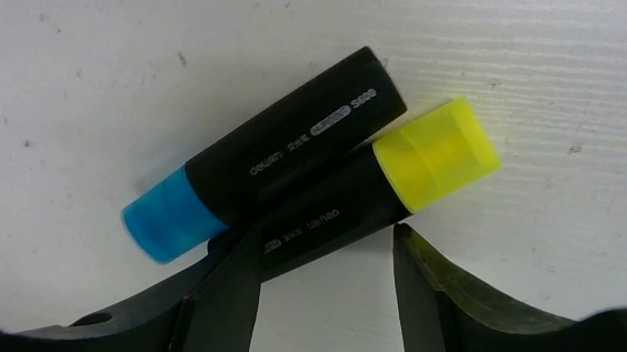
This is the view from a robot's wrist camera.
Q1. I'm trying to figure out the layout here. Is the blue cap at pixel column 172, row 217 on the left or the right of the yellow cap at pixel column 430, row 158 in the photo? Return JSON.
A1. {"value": "left"}

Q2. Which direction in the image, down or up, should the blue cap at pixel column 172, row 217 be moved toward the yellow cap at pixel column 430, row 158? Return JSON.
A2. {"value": "up"}

